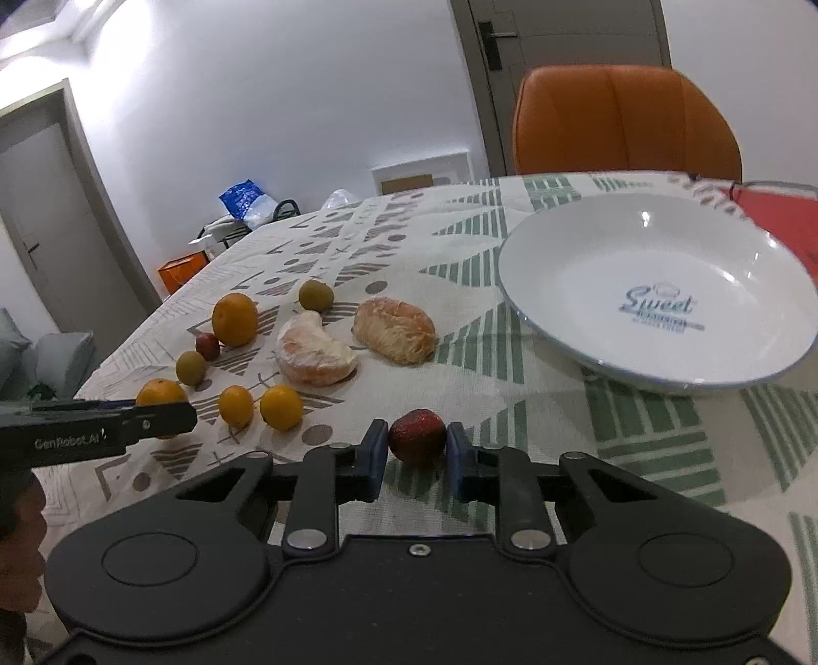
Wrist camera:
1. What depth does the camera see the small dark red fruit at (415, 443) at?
Estimated at 142 mm.
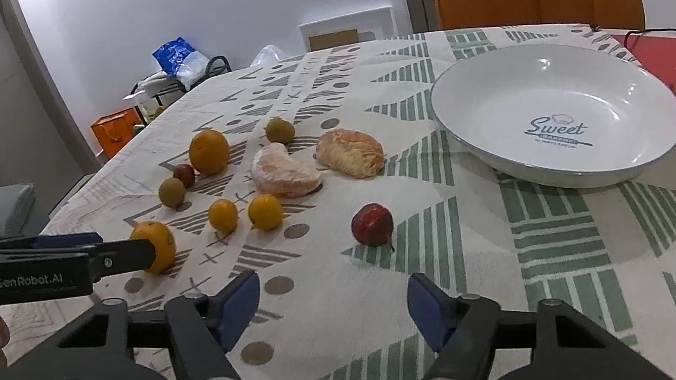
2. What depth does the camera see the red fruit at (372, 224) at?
Estimated at 218 mm.
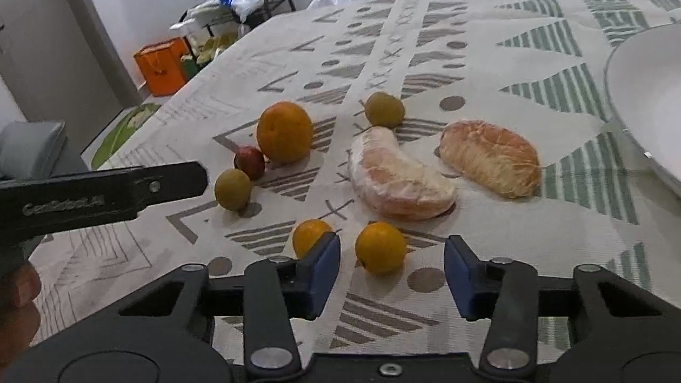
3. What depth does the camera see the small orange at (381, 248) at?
Estimated at 187 mm.
